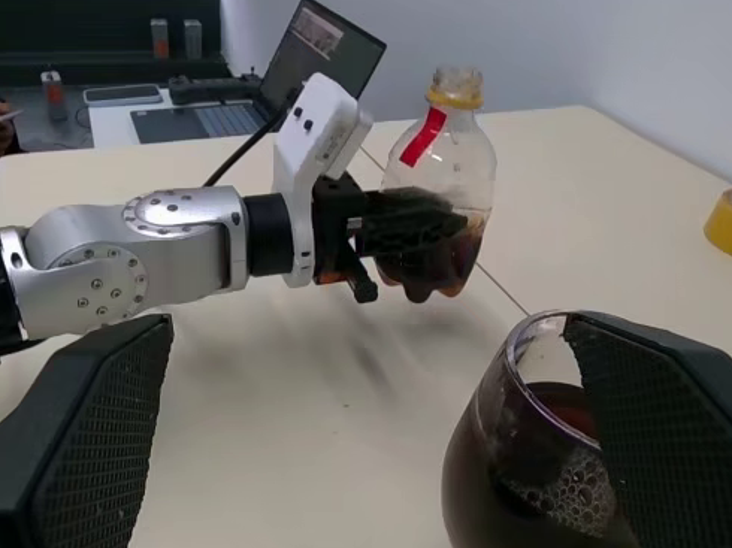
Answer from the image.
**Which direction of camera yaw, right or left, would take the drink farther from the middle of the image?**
left

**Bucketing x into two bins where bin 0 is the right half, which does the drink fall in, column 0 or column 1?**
column 0

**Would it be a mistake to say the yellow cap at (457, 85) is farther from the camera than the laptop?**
yes

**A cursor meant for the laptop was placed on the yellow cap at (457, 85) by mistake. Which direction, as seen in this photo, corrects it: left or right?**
left

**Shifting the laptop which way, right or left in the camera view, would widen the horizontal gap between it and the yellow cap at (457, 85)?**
left

